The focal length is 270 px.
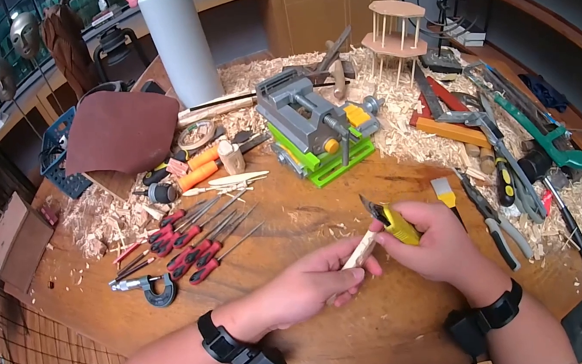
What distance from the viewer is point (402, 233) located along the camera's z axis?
0.785ft

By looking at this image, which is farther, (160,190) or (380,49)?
(380,49)

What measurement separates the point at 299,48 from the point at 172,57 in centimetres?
157.4

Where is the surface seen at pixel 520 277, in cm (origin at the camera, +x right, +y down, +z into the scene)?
(33.1, 14.1, 25.8)

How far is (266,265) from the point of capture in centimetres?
36.5

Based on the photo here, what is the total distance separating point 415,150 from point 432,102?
0.410ft

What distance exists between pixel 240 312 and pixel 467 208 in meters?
0.36

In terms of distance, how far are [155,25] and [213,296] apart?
20.10 inches

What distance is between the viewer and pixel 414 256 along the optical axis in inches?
9.49

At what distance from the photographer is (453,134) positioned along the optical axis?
0.42 meters

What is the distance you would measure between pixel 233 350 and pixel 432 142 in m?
0.47

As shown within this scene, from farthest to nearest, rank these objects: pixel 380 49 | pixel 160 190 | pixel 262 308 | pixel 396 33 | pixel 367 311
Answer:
1. pixel 396 33
2. pixel 380 49
3. pixel 160 190
4. pixel 367 311
5. pixel 262 308

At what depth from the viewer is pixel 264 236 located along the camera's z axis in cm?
39.4

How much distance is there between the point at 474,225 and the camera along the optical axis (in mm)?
341

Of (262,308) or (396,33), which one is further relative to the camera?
(396,33)

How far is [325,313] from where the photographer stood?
1.023 ft

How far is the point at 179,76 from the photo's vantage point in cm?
51.1

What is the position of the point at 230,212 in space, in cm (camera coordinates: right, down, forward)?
(-9.9, 4.9, 42.5)

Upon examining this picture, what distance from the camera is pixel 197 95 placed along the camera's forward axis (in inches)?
21.92

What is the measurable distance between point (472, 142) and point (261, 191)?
399 mm

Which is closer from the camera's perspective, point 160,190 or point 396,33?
point 160,190

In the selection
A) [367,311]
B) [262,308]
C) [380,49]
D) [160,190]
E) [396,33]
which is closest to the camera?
[262,308]

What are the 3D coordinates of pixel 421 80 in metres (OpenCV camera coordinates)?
(0.308, -0.242, 0.545)
